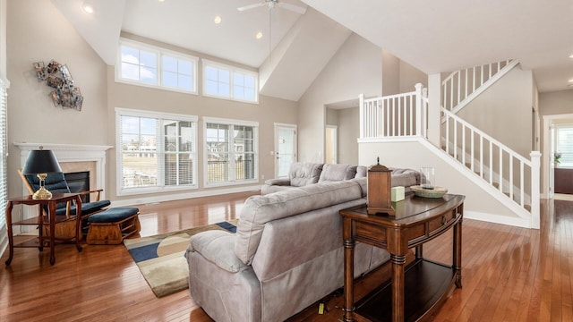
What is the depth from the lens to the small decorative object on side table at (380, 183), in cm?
159.4
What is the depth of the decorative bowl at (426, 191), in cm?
210.0
